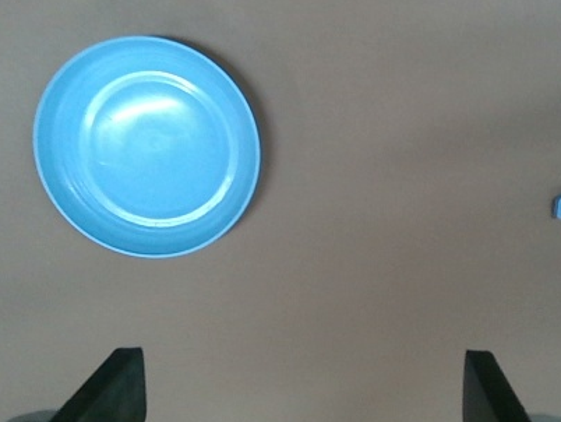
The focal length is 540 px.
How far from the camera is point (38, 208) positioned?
0.542 meters

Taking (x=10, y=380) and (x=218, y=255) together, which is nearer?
(x=218, y=255)

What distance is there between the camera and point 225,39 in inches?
19.06

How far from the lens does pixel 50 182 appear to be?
0.509 m

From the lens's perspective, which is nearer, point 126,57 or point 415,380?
point 126,57

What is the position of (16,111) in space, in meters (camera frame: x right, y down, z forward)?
(-0.241, -0.092, 0.516)

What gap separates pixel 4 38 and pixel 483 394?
51.3 cm

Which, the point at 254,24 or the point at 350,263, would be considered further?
the point at 350,263

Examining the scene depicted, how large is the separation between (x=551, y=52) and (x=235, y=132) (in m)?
0.301

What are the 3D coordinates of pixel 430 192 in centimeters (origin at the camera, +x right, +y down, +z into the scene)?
(14.5, -1.8, 51.0)

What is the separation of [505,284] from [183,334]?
13.04 inches

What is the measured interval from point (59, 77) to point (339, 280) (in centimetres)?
31.5

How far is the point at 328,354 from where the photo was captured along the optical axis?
567 mm

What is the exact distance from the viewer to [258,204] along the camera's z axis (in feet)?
1.724

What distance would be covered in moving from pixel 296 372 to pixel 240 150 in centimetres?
24.1

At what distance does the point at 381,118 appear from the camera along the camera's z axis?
0.494m

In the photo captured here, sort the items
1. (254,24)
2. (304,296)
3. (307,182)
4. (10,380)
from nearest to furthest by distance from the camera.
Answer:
1. (254,24)
2. (307,182)
3. (304,296)
4. (10,380)

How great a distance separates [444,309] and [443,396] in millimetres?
101

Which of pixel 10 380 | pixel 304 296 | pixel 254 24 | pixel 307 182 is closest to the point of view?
pixel 254 24

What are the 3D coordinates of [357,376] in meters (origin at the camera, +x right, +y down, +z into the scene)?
(0.082, 0.173, 0.572)

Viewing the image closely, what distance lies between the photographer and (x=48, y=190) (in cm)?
50.5

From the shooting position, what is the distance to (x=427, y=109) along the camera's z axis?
48.8cm

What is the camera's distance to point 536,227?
514mm
